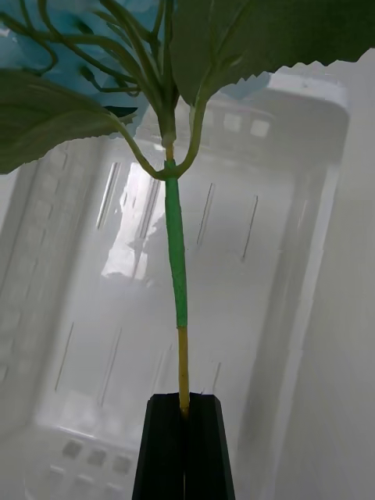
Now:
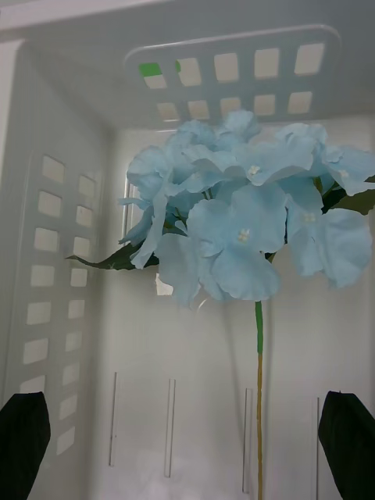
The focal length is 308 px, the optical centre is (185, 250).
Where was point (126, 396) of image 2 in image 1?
[78, 341]
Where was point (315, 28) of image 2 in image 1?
[266, 112]
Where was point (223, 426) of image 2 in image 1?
[149, 372]
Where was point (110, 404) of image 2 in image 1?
[64, 345]
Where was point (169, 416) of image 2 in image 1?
[110, 360]
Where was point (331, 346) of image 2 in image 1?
[236, 326]
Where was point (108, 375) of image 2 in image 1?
[66, 323]
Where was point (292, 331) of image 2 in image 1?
[212, 312]
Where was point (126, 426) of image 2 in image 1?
[74, 364]
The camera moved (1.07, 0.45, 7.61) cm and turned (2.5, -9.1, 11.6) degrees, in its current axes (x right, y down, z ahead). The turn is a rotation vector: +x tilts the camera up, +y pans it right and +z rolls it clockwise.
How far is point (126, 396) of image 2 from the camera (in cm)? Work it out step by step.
Same point in image 1: (78, 341)
Lens distortion: small
Without the rotation = (78, 341) rotated by (-2.5, 9.1, -11.6) degrees = (150, 367)
Parallax in y = 367 − 396 = -29 px
Pixels from centre = 367 − 250 = 117 px
Depth = (focal length × move down − pixels from centre × move ahead) ÷ parallax = (308 × 0.45 − 117 × 7.61) ÷ (-29) = (138.6 − 890.37) ÷ (-29) = -751.77 ÷ (-29) = 25.9 cm
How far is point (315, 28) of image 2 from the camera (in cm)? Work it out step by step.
Same point in image 1: (266, 112)
Lens distortion: too large to triangulate
Depth ≈ 16.6 cm
